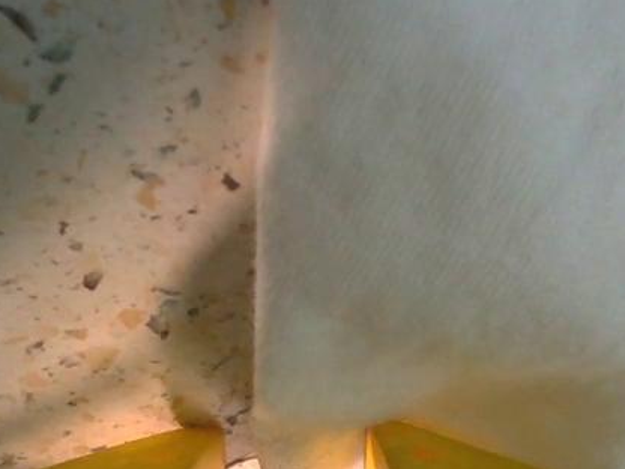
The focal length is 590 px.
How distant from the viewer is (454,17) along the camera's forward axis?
0.055 m

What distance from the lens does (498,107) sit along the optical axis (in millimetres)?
61

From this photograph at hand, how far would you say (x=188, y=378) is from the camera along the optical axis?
78mm

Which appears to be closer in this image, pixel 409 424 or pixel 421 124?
pixel 421 124

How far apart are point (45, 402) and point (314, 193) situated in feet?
0.147

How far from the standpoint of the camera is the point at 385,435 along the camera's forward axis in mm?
83

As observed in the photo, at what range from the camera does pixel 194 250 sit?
0.212 feet

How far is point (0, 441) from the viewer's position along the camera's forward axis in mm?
76

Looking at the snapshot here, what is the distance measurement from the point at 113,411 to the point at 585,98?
0.070 m

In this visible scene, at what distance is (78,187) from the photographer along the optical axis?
5.6 cm

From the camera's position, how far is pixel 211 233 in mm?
64

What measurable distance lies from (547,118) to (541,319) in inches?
1.06

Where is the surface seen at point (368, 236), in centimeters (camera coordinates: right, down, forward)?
(0.6, 0.0, 6.5)

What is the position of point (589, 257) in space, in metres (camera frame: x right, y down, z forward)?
(0.035, 0.003, 0.075)

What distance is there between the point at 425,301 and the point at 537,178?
0.019 m

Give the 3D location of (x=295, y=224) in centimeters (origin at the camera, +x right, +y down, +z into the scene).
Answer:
(-0.2, -0.1, 6.4)

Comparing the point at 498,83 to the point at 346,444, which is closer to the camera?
the point at 498,83

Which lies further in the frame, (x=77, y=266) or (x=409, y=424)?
(x=409, y=424)

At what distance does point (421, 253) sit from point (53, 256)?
0.132 feet

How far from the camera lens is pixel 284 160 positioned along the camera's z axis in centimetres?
6.0
